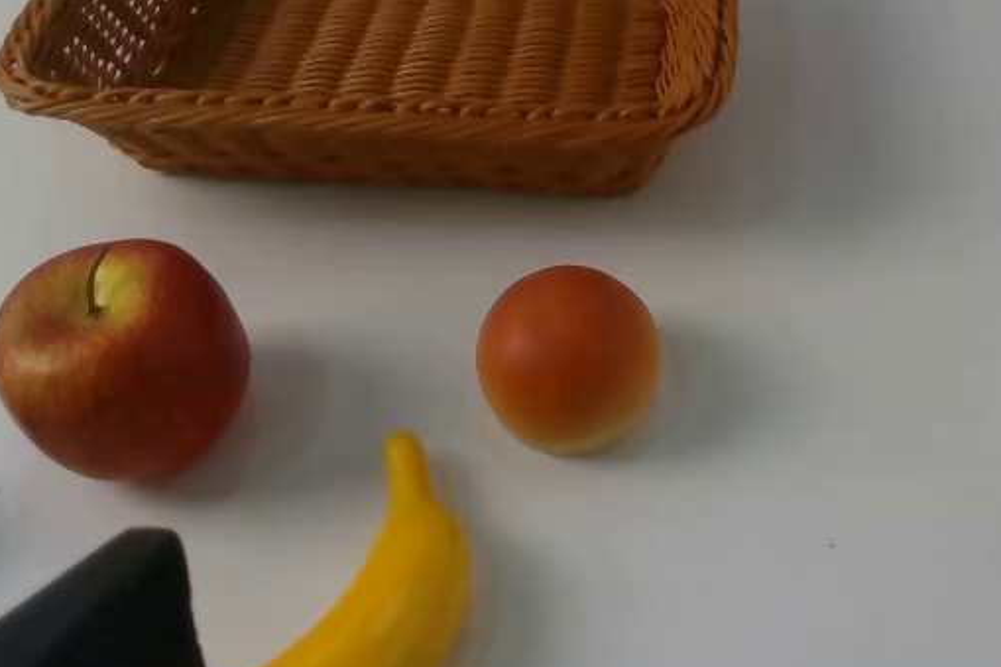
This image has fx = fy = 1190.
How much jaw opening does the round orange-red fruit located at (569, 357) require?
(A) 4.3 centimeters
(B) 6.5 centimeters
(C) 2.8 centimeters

B

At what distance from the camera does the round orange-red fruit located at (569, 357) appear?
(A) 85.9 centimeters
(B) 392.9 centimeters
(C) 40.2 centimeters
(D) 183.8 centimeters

C

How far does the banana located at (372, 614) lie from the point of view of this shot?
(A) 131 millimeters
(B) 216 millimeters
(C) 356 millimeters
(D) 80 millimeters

C

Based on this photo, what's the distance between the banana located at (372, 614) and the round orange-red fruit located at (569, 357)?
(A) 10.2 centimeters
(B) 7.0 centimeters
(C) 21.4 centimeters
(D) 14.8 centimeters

A

